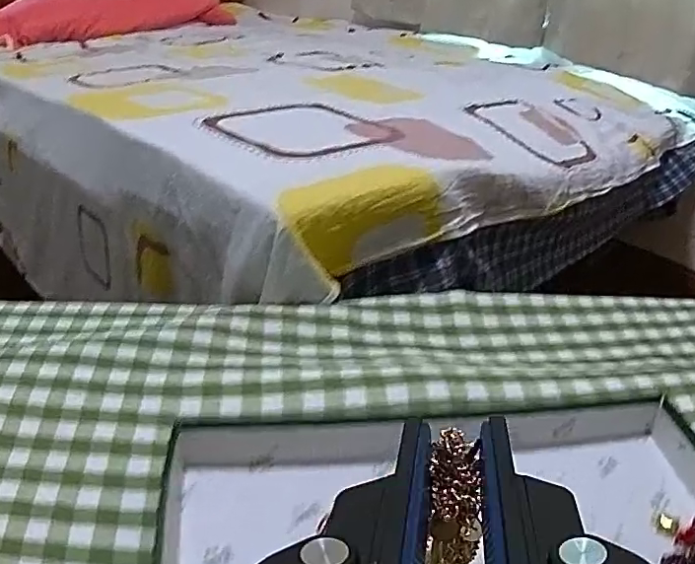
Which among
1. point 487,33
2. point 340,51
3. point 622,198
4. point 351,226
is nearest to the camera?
point 351,226

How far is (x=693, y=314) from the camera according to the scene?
23.39 inches

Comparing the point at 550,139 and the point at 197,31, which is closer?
the point at 550,139

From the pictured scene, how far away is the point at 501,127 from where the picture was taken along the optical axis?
99.7cm

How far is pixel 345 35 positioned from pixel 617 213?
3.762ft

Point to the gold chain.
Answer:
(452, 537)

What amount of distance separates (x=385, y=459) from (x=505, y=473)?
0.285 meters

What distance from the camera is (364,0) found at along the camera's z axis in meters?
2.112

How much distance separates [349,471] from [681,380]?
0.288m

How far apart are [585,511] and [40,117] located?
1005 mm

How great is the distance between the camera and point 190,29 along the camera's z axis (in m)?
1.927

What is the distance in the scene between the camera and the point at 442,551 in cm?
12.0

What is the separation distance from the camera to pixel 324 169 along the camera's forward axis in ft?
2.134

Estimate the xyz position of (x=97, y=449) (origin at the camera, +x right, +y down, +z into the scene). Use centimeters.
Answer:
(-16.6, 10.6, 36.2)

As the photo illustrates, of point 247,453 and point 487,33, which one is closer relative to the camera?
point 247,453

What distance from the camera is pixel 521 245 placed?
90.0 cm

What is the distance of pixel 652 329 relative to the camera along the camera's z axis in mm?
563

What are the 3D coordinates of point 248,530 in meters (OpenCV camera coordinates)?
(-0.059, 0.136, 0.315)
